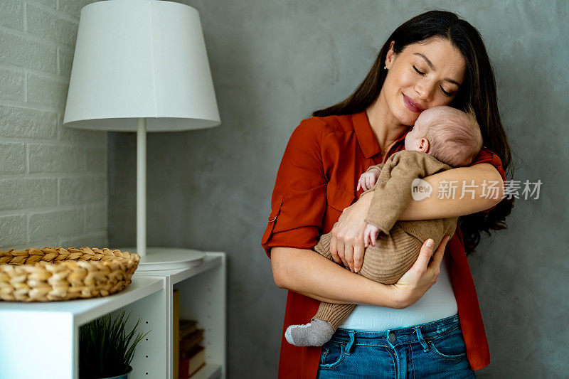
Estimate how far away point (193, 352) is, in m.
1.828
